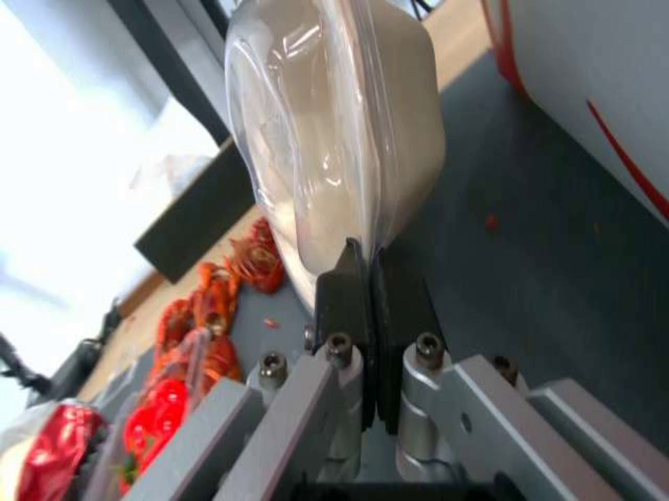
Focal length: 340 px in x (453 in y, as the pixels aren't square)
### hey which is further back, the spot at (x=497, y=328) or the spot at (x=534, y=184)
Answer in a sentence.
Of the two, the spot at (x=497, y=328) and the spot at (x=534, y=184), the farther is the spot at (x=534, y=184).

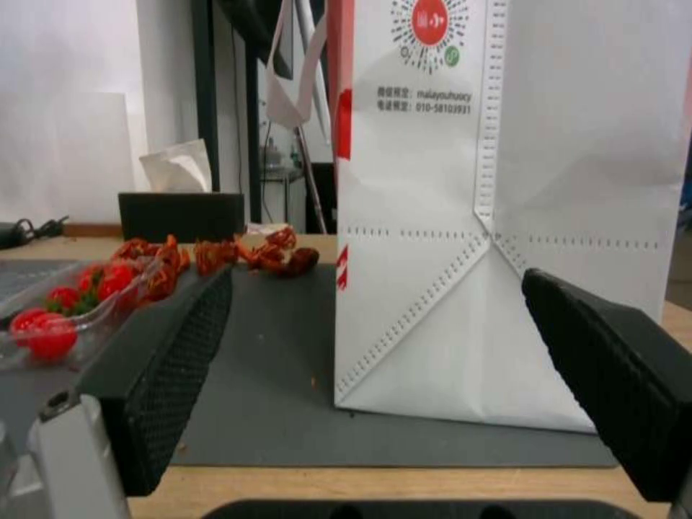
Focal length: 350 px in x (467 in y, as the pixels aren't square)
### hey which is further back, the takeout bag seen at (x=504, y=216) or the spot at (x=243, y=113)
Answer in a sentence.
Of the two, the takeout bag seen at (x=504, y=216) and the spot at (x=243, y=113), the farther is the spot at (x=243, y=113).

